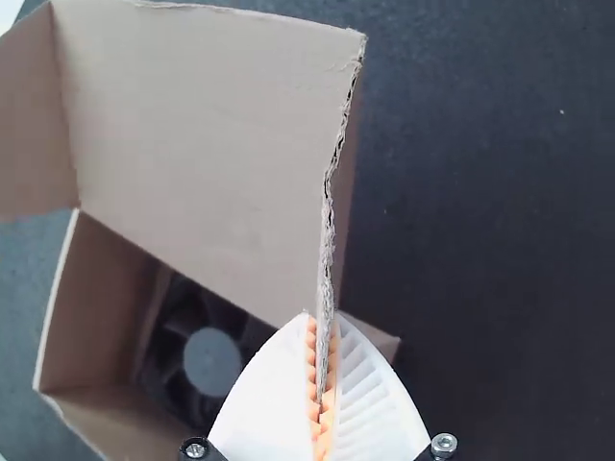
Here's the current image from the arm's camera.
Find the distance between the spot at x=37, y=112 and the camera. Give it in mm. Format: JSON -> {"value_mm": 224}
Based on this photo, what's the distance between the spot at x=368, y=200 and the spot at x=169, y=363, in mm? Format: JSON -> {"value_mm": 165}
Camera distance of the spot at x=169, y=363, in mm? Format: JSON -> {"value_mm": 329}
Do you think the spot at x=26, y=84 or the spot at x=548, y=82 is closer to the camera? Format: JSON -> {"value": "spot at x=26, y=84"}
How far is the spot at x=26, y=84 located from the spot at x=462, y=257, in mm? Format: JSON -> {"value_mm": 249}
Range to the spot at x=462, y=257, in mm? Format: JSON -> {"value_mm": 282}
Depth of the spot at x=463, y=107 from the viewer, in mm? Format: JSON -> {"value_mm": 289}
